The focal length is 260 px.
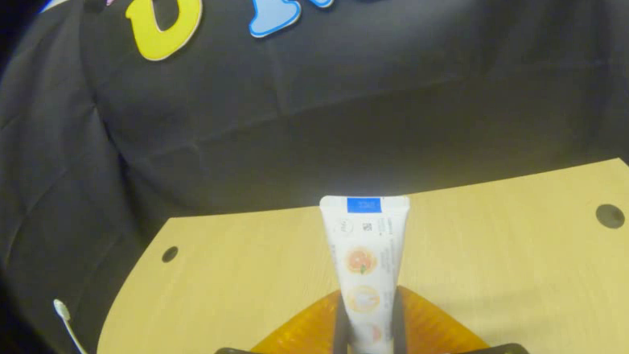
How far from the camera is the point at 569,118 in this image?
10.18 inches

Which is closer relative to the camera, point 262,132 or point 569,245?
point 569,245

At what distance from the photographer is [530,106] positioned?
28.0cm

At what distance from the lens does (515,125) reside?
0.30 meters

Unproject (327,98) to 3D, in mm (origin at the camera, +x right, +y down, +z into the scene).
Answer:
(17, -138, 385)

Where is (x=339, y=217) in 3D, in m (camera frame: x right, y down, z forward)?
(0.011, 0.020, 0.113)

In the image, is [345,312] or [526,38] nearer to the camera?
[345,312]

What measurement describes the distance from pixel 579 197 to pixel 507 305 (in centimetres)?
24.0

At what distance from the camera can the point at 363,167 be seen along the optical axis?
43.4cm

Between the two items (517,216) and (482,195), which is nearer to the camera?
(517,216)

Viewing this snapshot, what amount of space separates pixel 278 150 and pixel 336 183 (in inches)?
5.06

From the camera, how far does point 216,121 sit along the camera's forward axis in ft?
1.61

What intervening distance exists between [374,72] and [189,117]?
406mm

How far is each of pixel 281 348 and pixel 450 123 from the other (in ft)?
1.25

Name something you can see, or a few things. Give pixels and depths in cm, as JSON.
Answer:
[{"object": "white toothpaste tube", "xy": [362, 262], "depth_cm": 11.1}]

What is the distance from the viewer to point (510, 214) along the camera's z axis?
0.29 metres

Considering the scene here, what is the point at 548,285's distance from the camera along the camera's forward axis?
175 millimetres

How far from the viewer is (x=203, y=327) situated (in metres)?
0.31
